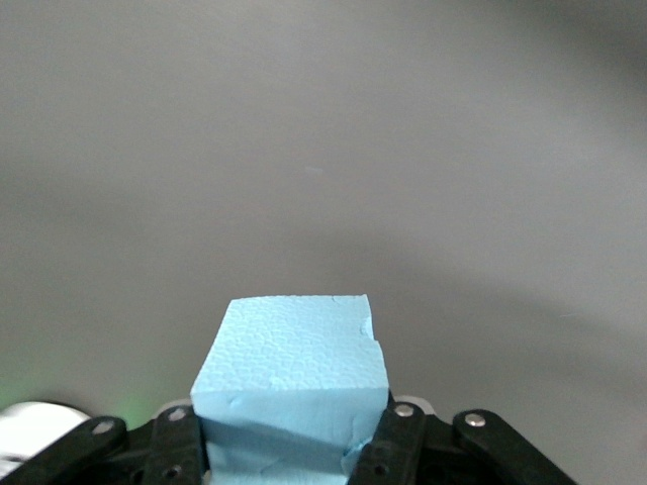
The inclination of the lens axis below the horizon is 72 degrees.
